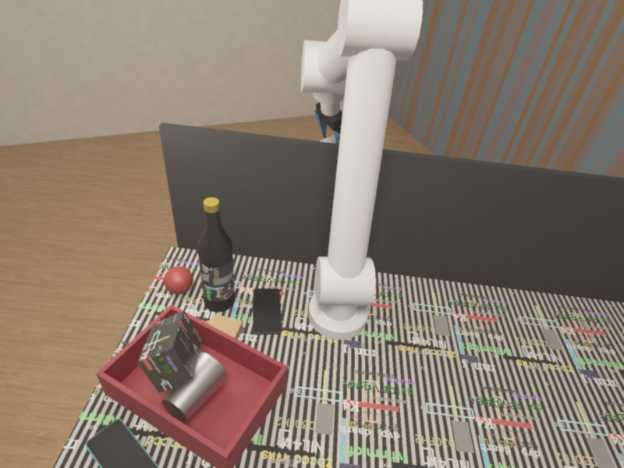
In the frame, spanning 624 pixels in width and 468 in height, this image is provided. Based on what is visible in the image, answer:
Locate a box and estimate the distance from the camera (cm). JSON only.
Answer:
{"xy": [171, 352], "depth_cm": 73.7}

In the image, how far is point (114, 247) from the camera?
235.9 cm

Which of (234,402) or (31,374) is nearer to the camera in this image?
(234,402)

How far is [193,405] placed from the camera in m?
0.770

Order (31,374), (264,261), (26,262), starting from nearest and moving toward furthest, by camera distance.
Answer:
(264,261) → (31,374) → (26,262)

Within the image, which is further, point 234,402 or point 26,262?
point 26,262

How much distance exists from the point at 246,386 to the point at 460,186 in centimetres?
69.8

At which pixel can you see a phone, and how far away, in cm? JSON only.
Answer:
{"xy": [267, 311], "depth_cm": 101.8}

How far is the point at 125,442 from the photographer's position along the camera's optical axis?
0.759 metres

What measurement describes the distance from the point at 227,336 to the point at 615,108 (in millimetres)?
2342

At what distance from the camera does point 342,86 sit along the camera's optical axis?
3.066 ft

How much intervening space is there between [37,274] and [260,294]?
5.554 feet

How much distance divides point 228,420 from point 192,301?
12.69 inches

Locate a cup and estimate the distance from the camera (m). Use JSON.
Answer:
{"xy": [195, 388], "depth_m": 0.779}

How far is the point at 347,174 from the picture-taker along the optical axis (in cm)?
80.1

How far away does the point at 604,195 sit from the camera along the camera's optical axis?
1038mm

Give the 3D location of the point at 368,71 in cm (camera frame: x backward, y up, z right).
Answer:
(-70.9, 27.5, 9.6)

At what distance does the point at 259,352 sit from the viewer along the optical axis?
2.789 ft

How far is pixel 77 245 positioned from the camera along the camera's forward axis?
2.349m

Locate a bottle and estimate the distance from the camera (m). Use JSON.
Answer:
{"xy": [216, 261], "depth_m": 0.907}

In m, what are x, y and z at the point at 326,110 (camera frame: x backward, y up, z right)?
(-1.047, 0.309, 0.036)
